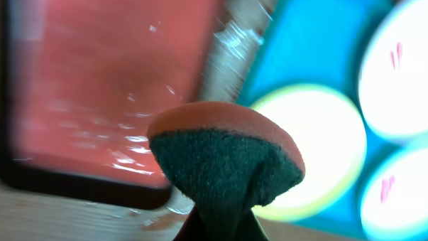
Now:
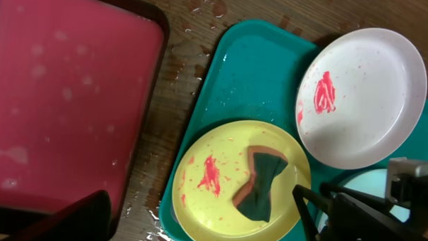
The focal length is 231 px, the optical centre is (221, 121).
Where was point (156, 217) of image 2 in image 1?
hidden
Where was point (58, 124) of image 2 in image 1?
[108, 91]
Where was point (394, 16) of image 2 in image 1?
out of view
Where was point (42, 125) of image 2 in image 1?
[92, 93]
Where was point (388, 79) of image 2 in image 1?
out of view
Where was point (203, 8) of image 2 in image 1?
out of view
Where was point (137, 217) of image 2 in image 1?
hidden
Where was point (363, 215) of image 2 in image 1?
on the gripper
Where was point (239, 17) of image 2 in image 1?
out of view
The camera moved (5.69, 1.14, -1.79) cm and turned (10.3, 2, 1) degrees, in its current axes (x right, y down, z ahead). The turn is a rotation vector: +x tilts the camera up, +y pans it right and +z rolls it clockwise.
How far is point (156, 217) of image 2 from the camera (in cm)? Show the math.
Same point in image 1: hidden, so can't triangulate
Depth: about 30.8 cm
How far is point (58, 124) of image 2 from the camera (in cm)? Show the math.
Same point in image 1: (108, 91)
Lens distortion: small
Without the rotation = (108, 91) rotated by (-10.3, -2, -1) degrees = (98, 135)
Parallax in x = 98 - 58 = 40 px
Pixels from centre = 98 - 221 = -123 px
Depth = (focal length * move right - pixels from centre * move ahead) / parallax = (231 * 5.69 - (-123) * (-1.79)) / 40 = (1314.39 - 220.17) / 40 = 1094.22 / 40 = 27.4 cm
